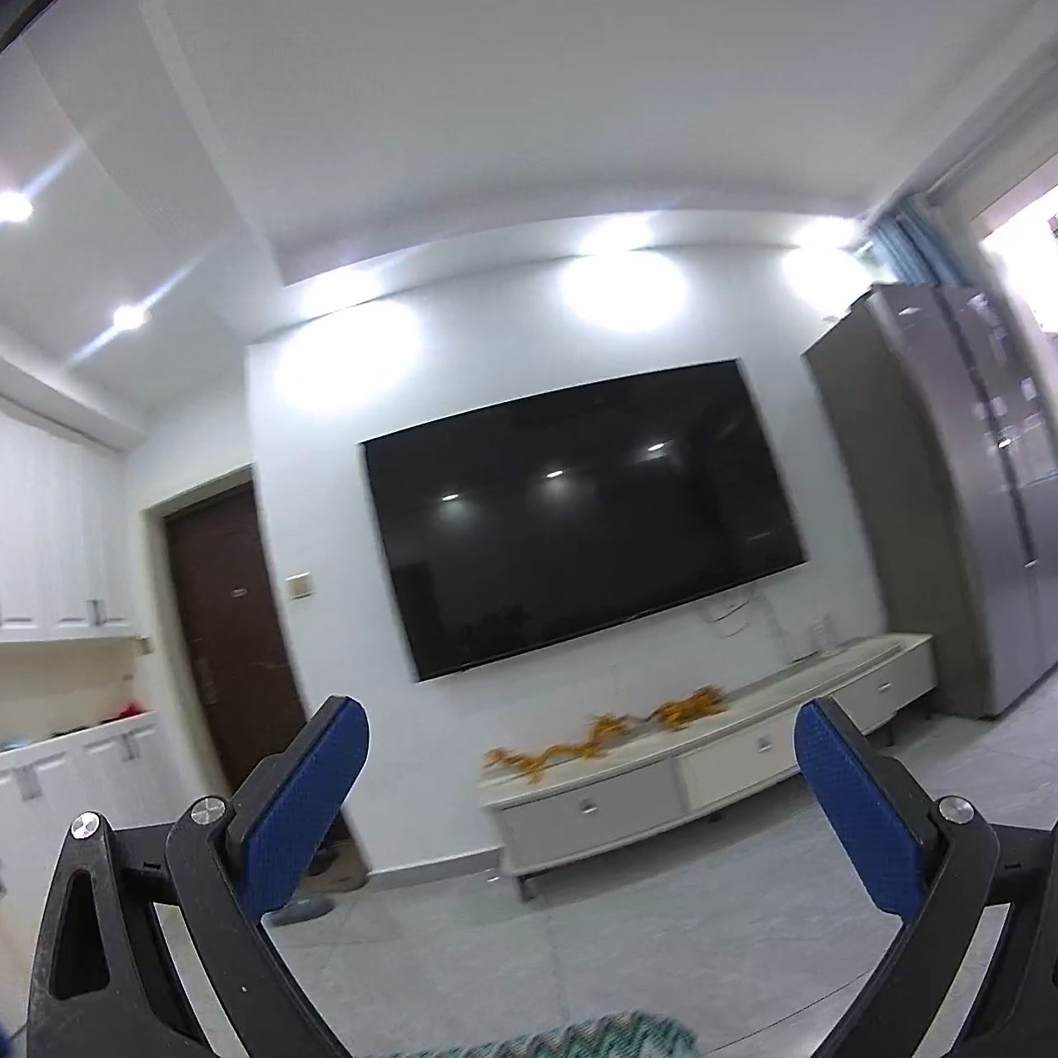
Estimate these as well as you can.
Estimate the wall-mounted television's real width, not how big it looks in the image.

About 0.89 meters, judging by the image.

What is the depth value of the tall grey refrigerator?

The camera is 1.47 meters from the tall grey refrigerator.

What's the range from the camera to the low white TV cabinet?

Its depth is about 1.57 meters.

